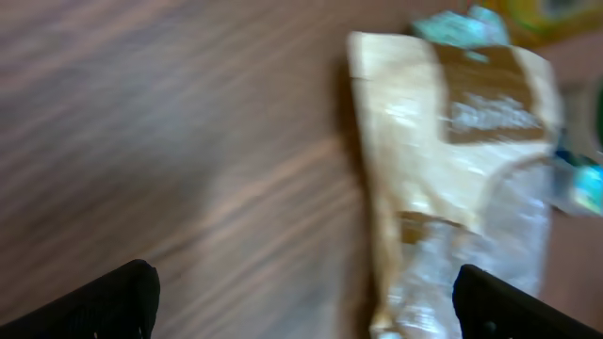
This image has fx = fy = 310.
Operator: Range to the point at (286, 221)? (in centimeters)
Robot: Roughly 17.2 centimeters.
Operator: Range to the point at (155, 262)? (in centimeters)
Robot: Roughly 14.4 centimeters.
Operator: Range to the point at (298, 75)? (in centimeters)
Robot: Roughly 17.9 centimeters.
